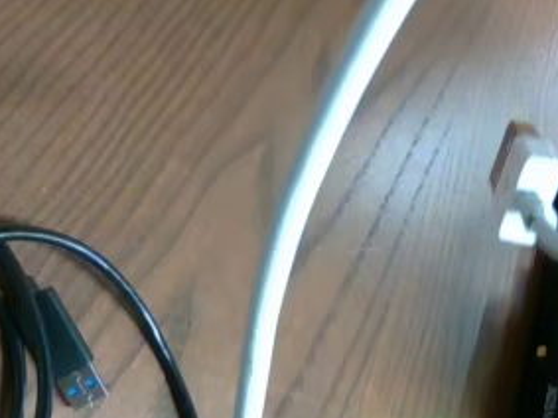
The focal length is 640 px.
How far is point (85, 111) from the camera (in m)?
0.23
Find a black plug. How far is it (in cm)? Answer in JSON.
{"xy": [79, 381], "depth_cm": 20.6}
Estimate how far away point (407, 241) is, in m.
0.33
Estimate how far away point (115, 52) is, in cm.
24.9
